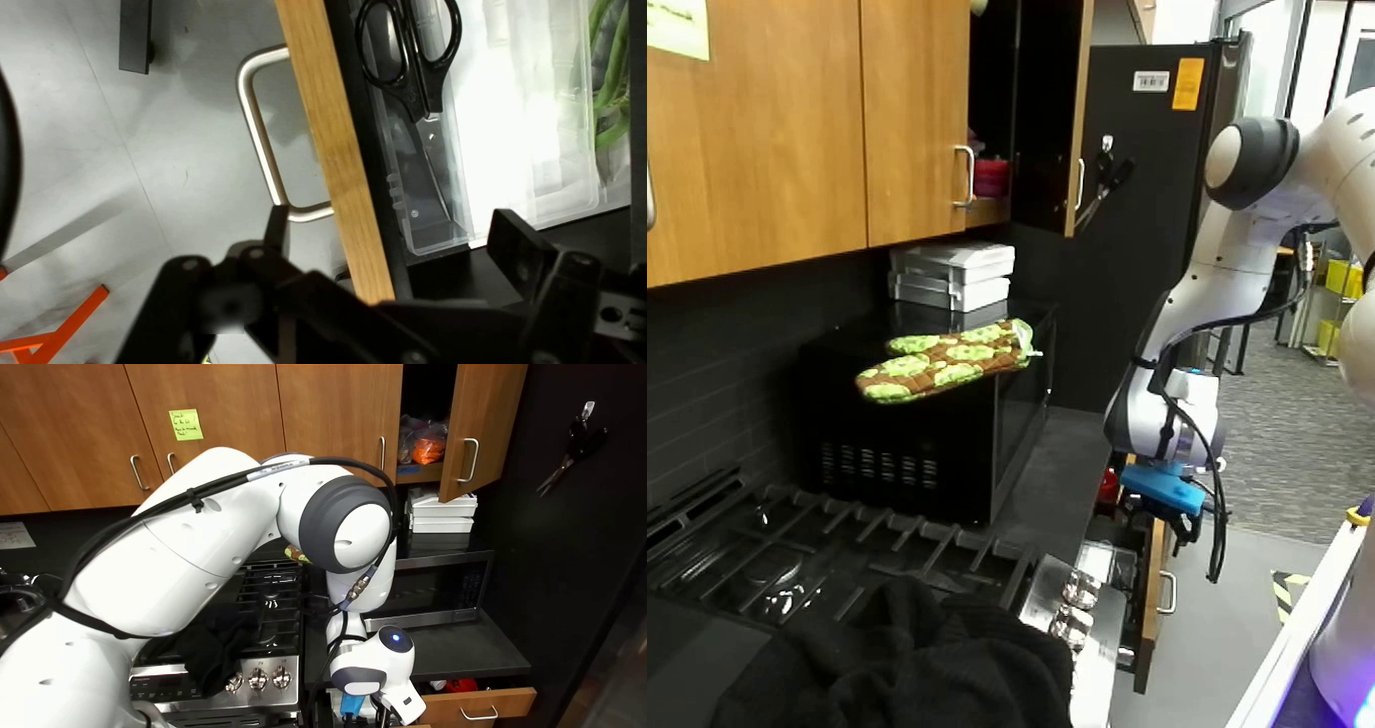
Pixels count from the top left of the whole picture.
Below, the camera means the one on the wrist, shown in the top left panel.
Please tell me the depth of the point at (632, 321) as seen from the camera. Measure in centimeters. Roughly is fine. Depth: 11 cm.
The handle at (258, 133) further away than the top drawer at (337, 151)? yes
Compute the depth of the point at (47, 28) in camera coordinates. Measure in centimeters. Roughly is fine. Depth: 87 cm.
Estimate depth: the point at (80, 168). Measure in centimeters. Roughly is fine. Approximately 97 cm.
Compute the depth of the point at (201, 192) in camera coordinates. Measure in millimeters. The point at (201, 192) sits about 1009 mm away.
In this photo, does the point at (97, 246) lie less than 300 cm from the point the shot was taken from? yes
